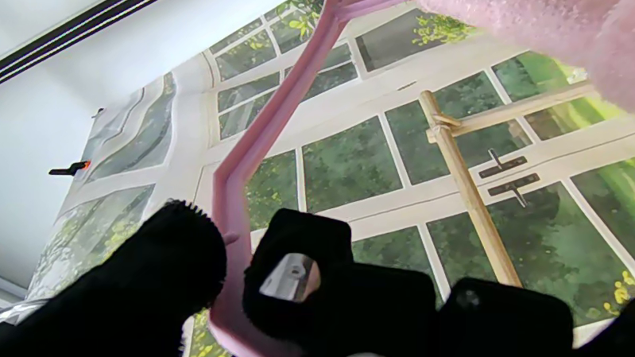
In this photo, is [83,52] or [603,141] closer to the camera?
[603,141]

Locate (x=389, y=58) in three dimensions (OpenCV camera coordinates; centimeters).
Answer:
(15.2, -25.0, 94.5)

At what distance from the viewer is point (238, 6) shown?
3.641 feet

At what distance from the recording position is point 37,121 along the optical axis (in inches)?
43.87

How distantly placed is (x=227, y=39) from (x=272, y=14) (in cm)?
13.3

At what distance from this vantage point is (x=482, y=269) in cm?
54.6

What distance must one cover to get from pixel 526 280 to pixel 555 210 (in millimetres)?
120

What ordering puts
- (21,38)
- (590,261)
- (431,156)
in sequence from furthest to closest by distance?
(21,38) > (431,156) > (590,261)

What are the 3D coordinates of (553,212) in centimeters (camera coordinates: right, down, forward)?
(31.7, 4.7, 57.4)

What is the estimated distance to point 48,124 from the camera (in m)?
1.124

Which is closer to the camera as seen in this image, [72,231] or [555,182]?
[555,182]

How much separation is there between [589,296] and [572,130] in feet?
0.949

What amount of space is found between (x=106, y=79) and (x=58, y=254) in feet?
1.646

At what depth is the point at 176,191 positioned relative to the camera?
830 mm

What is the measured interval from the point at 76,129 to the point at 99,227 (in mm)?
457

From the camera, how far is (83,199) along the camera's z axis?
36.00 inches

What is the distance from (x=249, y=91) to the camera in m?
0.996

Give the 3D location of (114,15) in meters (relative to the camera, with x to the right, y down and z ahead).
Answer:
(-0.467, -0.370, 1.042)

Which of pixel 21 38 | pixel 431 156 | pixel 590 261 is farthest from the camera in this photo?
pixel 21 38

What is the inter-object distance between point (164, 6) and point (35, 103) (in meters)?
0.396

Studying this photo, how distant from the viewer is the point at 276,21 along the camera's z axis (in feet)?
3.721

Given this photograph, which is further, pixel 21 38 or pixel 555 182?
pixel 21 38

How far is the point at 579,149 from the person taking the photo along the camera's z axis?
641 millimetres
